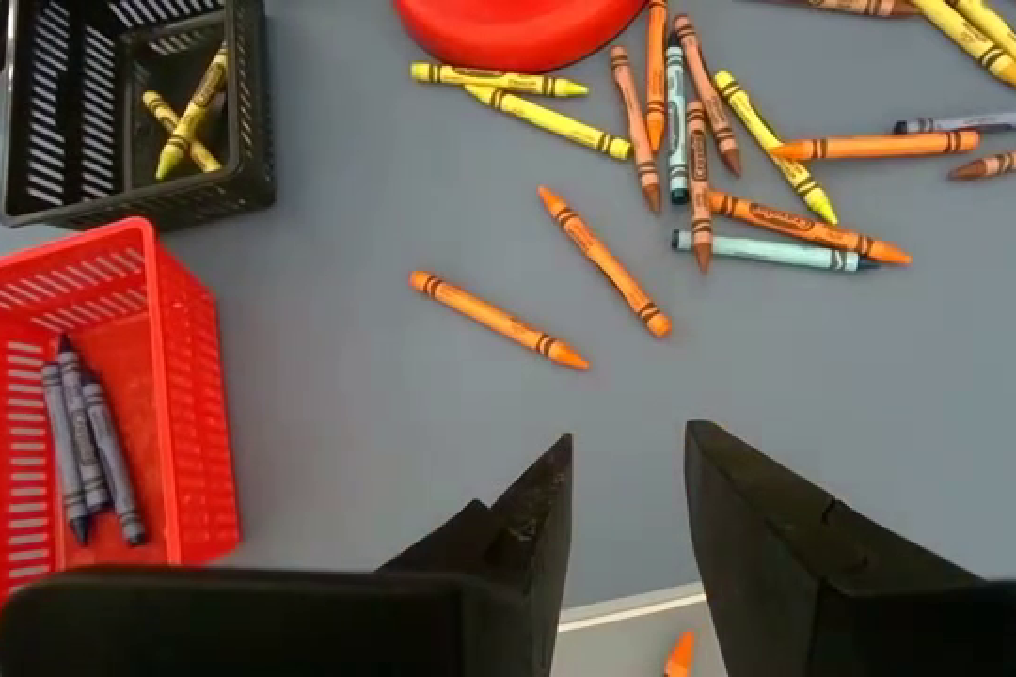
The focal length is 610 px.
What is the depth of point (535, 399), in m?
0.273
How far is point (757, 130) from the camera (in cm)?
28.3
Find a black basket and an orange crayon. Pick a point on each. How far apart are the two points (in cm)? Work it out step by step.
Black basket: pixel (96, 49), depth ≈ 32.8 cm
Orange crayon: pixel (428, 283), depth ≈ 28.5 cm
Offset across the image ≈ 23.1 cm
Depth offset = 32.8 − 28.5 = 4.3 cm
Straight-line distance = √(offset across the image² + depth offset²) = √(23.1² + 4.3²) = 23.5 cm
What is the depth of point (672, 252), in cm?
28.1
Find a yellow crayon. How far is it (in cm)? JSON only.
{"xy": [499, 100], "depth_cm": 30.4}
